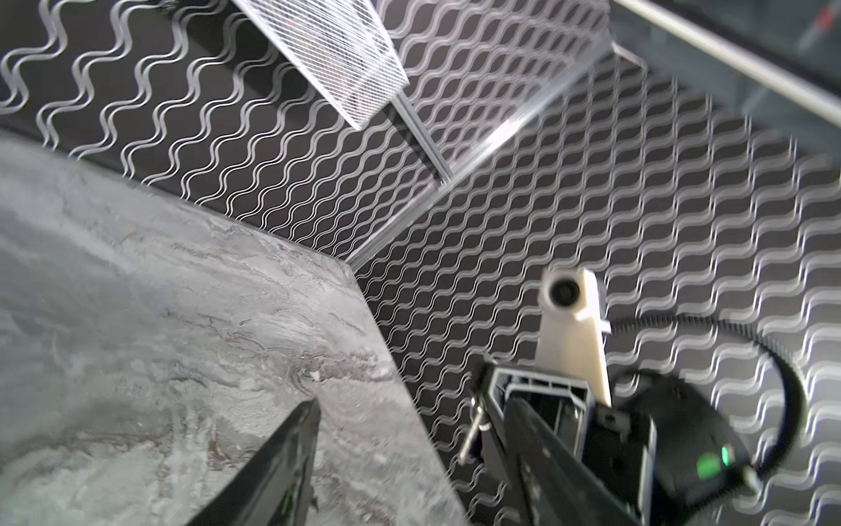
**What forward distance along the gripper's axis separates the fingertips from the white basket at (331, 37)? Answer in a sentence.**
Only counting the approach direction, the white basket is forward of the fingertip plane by 37.7 cm.

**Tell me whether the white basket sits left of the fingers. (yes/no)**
yes

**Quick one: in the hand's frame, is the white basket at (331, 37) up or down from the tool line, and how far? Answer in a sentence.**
In the gripper's frame, the vertical correction needed to align with the white basket at (331, 37) is 14.0 cm up.

